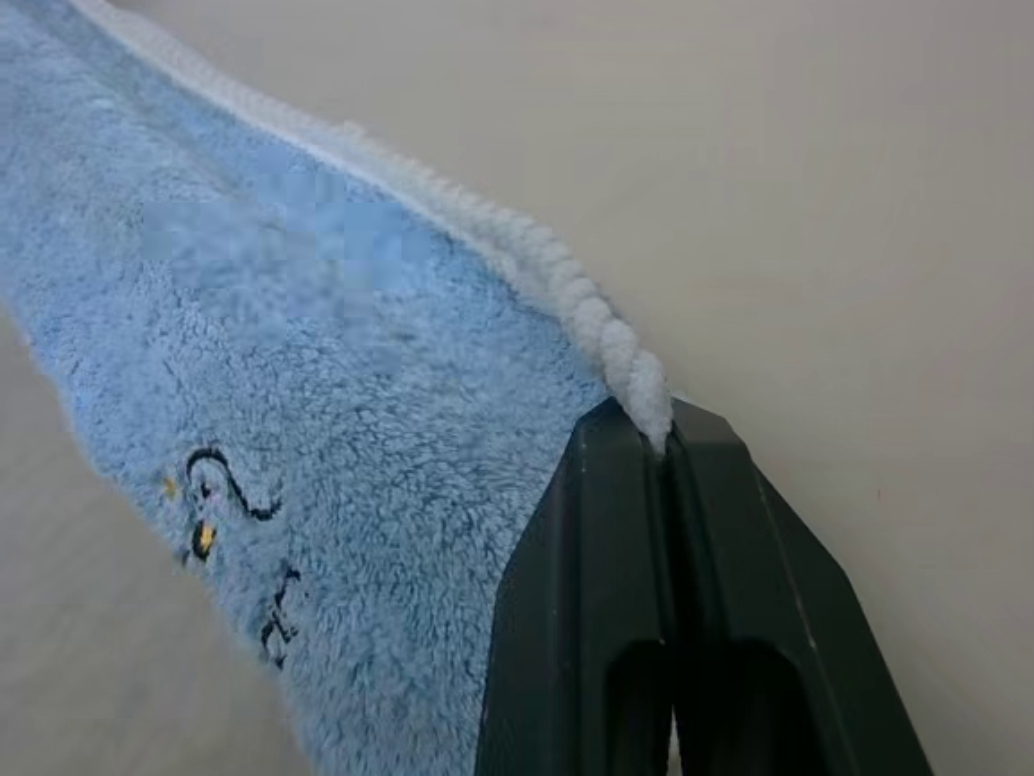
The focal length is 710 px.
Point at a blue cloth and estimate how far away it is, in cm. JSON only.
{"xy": [305, 380], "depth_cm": 11.2}
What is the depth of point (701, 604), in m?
0.062
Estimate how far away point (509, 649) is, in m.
0.060
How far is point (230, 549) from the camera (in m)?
0.107
